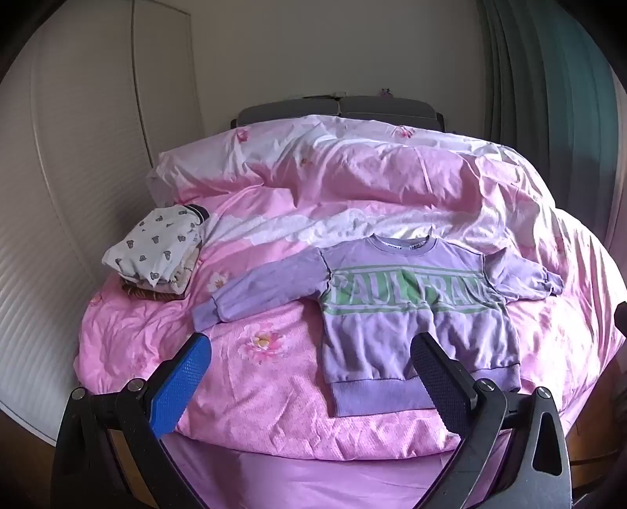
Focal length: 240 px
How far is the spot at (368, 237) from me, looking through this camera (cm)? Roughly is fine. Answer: It's roughly 56 cm from the lens.
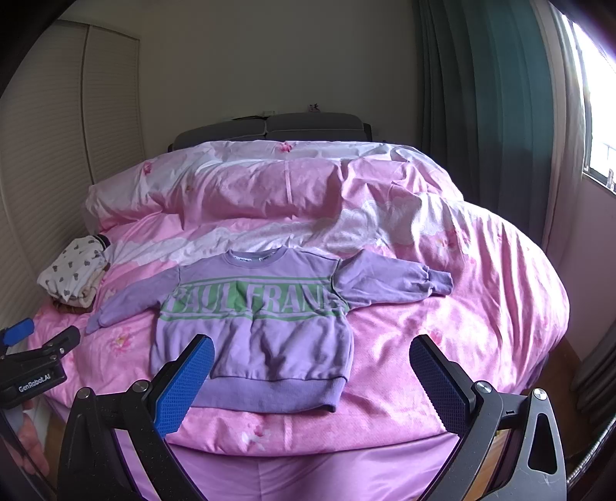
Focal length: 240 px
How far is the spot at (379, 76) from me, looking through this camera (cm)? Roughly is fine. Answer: It's roughly 180 cm from the lens.
